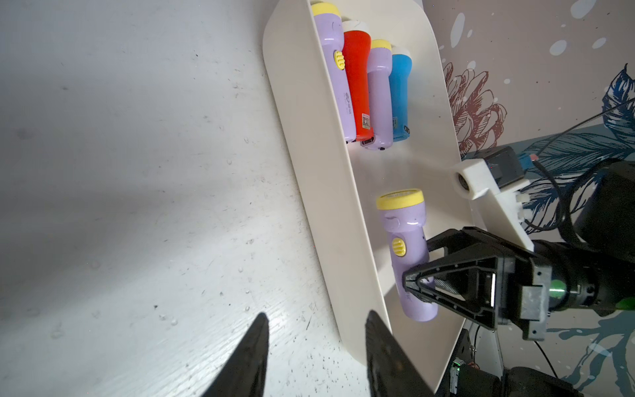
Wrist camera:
[INFO] the lilac flashlight at pixel (402, 220) lateral displacement (centimetres; count left as positive): -8.0
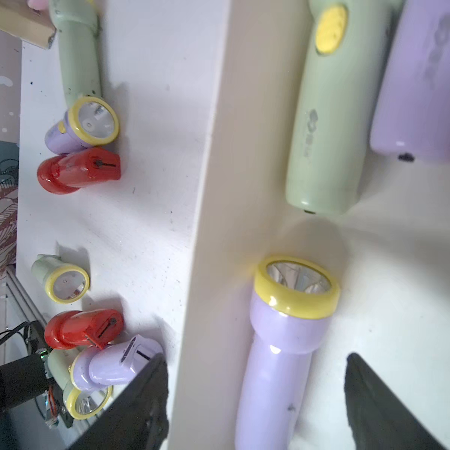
[INFO] the lilac flashlight at pixel (272, 351) lateral displacement (centimetres; positive means left): -0.8
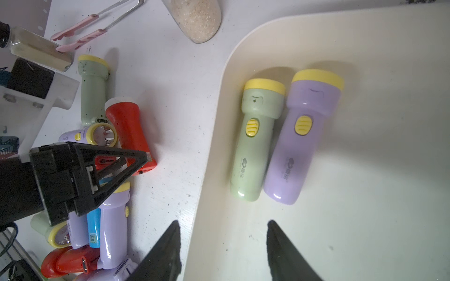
[INFO] the green flashlight at pixel (255, 141) lateral displacement (centimetres; positive means left): -3.2
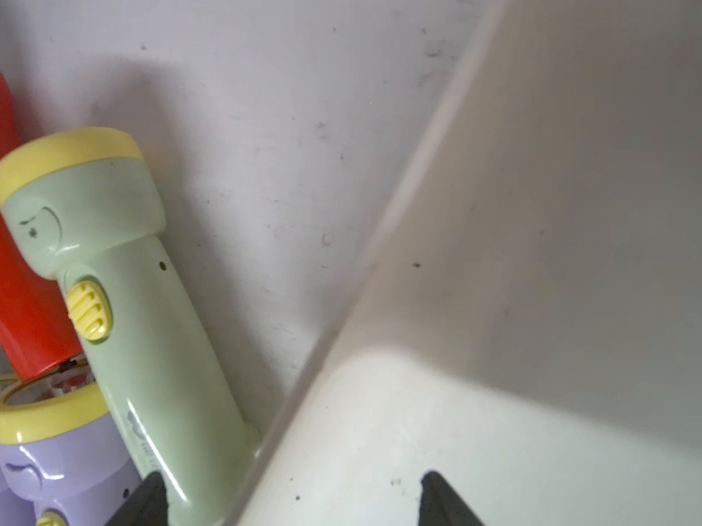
[INFO] the pale green flashlight at pixel (128, 325) lateral displacement (centimetres; use signs: + is left): +5.1
